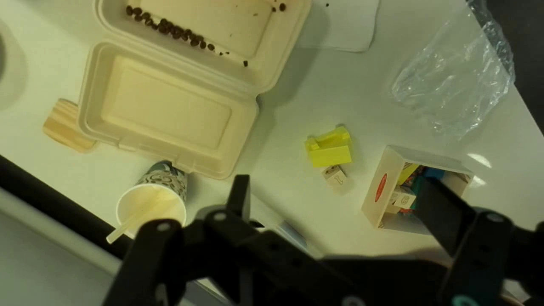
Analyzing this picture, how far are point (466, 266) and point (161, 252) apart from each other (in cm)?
8.5

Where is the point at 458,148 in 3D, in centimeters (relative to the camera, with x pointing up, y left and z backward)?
(1.0, -32.5, -55.1)

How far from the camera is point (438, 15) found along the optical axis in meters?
0.46

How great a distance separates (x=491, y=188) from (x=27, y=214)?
0.82 metres

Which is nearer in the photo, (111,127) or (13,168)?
(111,127)

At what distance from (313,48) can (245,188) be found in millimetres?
367

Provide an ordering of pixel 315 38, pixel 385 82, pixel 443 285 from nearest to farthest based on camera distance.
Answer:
pixel 443 285, pixel 315 38, pixel 385 82

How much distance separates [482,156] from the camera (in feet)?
1.85

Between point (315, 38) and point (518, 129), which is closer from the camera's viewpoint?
point (315, 38)

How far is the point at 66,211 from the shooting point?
549 mm

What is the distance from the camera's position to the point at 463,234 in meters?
0.12

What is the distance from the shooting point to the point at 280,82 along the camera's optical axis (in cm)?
47.1

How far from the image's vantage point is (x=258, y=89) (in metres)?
0.43

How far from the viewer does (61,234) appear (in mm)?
535

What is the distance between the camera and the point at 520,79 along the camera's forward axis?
0.53 meters

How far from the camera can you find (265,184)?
53.7 cm

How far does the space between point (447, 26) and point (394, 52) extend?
0.281 ft

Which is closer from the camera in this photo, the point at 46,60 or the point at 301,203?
the point at 46,60

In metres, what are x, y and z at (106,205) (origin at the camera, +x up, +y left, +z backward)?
(-0.085, 0.276, -0.514)

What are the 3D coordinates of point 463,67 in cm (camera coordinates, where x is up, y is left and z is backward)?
(13.7, -29.7, -49.1)

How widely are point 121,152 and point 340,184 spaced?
35.2cm

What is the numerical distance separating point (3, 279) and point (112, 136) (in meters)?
0.24

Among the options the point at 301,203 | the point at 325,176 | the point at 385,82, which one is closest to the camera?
the point at 385,82
